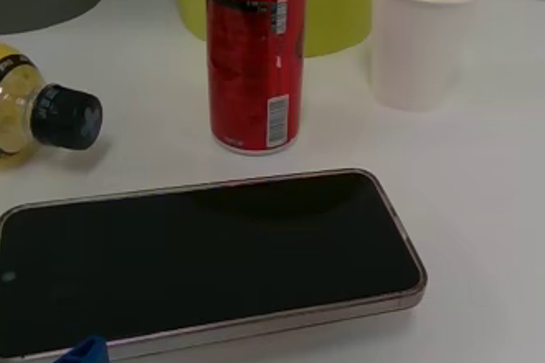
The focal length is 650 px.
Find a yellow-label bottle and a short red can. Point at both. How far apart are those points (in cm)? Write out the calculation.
Yellow-label bottle: at (4, 103), depth ≈ 31.9 cm
Short red can: at (255, 53), depth ≈ 33.4 cm
Gap across the image ≈ 12.5 cm
Depth gap = 33.4 − 31.9 = 1.5 cm
Total distance = √(gap across the image² + depth gap²) = √(12.5² + 1.5²) = 12.6 cm
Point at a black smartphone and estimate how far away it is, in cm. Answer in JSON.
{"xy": [202, 259], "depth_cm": 25.7}
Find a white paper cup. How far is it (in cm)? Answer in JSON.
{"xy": [421, 32], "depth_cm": 38.7}
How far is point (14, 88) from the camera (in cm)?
32.2
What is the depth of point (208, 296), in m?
0.243
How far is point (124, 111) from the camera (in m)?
0.399
